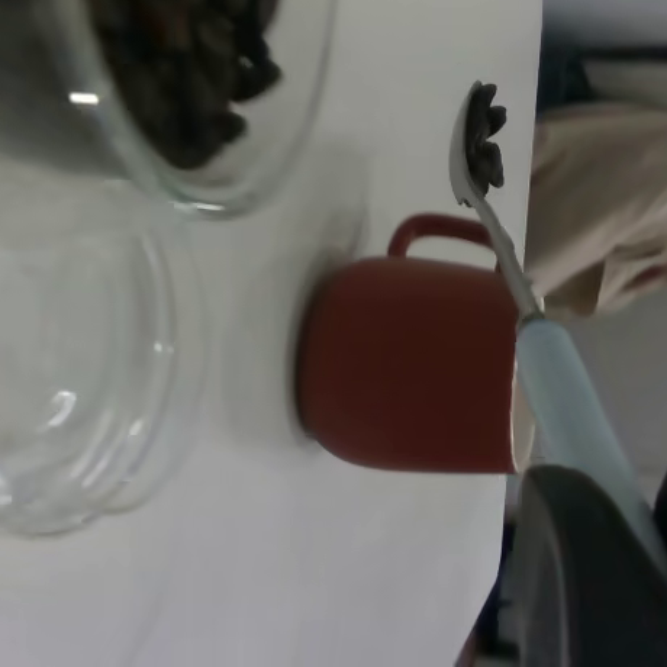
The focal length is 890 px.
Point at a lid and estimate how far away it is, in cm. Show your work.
Pixel: (58, 354)
Endpoints: (46, 248), (76, 526)
Apparent size = √((76 − 46)² + (526 − 248)²) = 280 px
Physical size ≈ 7.5 cm
Depth = focal length × physical size ÷ apparent size = 890 × 7.5 ÷ 280 = 23.8 cm
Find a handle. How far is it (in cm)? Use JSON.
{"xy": [422, 225], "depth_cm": 42.1}
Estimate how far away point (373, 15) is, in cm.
41.6
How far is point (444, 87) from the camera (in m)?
0.546
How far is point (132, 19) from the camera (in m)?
0.115
